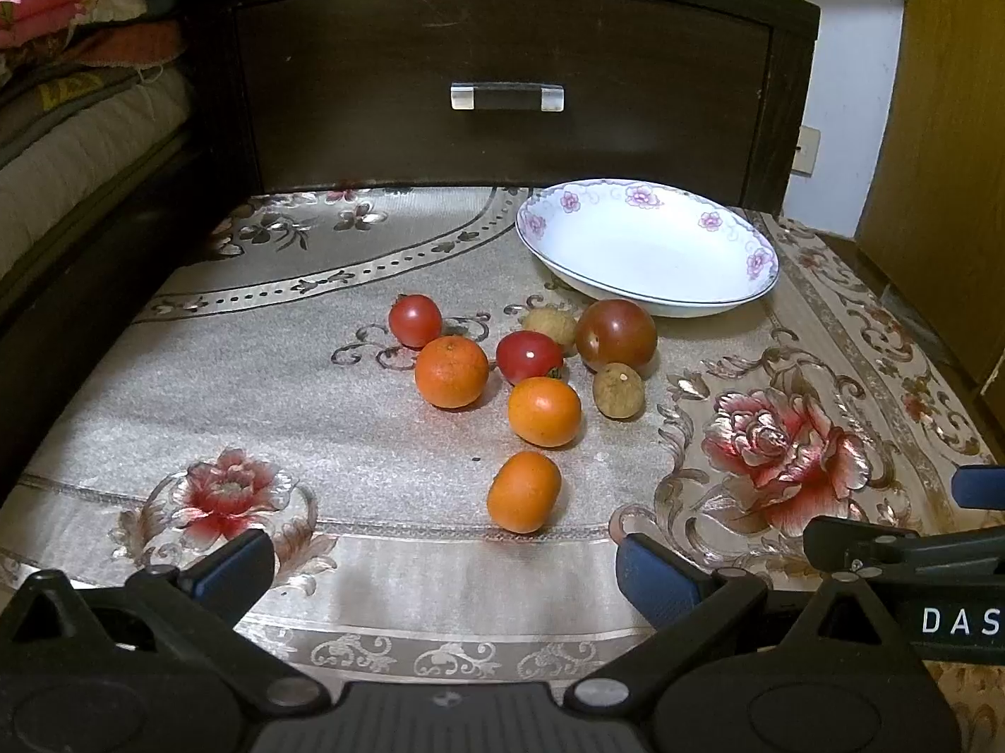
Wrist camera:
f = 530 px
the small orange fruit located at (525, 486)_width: 0.9 in
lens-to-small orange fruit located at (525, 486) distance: 7.4 in
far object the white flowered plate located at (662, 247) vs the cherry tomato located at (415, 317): The white flowered plate
